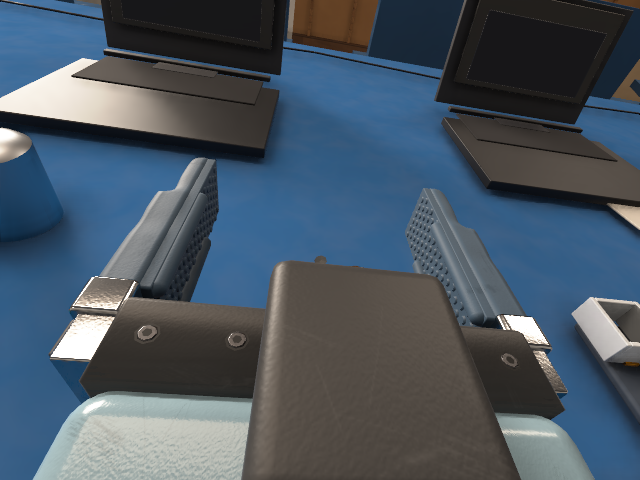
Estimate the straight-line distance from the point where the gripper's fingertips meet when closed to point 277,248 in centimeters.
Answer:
15.3

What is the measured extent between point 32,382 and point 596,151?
801 millimetres

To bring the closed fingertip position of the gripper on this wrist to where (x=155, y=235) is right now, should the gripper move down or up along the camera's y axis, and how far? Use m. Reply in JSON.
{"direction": "down", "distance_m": 0.018}

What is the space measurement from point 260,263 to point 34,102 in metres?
0.365

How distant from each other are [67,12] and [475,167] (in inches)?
36.88

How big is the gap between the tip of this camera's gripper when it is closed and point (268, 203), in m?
0.202

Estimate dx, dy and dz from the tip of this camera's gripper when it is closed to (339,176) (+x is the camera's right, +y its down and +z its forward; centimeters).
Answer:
(2.6, -6.2, 25.9)

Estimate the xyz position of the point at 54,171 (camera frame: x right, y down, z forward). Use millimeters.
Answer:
(-272, -70, 333)

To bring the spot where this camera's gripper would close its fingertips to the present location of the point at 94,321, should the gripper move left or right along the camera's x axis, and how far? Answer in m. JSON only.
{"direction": "left", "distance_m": 0.052}

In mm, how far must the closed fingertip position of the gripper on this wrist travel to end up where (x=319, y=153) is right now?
313

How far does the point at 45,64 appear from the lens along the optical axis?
53.1 centimetres

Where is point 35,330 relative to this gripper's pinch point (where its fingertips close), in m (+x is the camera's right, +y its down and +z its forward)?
(-0.185, 0.079, 0.054)

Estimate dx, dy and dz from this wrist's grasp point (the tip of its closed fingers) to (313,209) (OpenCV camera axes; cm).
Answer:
(-0.7, -1.4, 19.8)

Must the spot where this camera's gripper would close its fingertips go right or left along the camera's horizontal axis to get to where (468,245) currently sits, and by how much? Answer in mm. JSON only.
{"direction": "right", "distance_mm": 56}

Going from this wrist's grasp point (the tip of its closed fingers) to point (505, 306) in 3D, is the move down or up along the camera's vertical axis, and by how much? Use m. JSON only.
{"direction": "down", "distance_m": 0.040}

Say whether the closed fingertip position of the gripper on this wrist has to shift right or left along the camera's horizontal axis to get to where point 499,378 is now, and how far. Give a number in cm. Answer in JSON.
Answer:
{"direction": "right", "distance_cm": 3.9}

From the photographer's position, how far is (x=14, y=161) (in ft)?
0.765

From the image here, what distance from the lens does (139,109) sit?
42.4 cm

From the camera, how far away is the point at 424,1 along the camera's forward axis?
1.333 m

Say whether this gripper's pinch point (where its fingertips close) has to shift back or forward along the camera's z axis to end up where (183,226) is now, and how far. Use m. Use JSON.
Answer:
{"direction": "back", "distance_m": 0.050}
